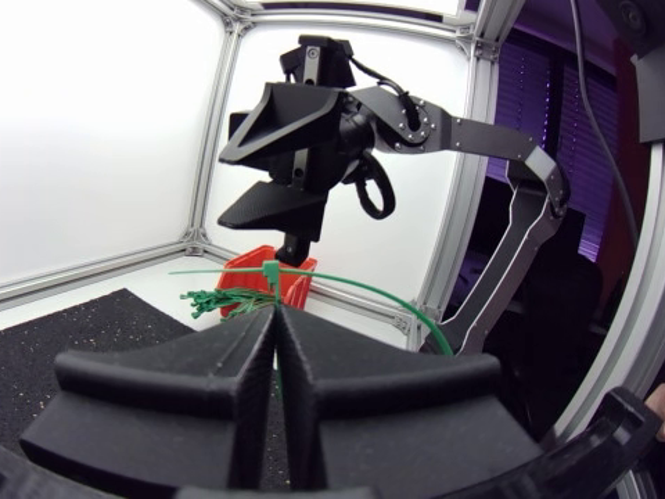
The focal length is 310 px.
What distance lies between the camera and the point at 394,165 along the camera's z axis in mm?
765

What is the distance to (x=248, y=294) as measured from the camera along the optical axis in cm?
61.4

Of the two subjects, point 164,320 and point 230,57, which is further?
point 230,57

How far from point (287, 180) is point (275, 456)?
323 millimetres

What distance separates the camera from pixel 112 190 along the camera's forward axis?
59.7 centimetres

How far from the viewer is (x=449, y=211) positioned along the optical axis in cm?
71.9

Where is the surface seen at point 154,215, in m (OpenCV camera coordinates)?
(-0.488, -0.090, 0.763)

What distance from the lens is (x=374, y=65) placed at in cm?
72.0

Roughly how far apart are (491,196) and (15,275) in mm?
2280

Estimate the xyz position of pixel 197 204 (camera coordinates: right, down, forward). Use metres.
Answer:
(-0.414, -0.137, 0.897)

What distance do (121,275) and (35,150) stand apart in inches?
14.71

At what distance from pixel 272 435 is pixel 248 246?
0.639 metres

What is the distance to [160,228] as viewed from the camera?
2.626 ft

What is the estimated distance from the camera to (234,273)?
62.7 centimetres

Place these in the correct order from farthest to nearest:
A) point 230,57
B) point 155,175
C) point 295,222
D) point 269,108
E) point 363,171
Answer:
point 230,57 → point 155,175 → point 363,171 → point 295,222 → point 269,108

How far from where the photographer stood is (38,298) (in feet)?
1.352

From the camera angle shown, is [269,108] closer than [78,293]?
Yes
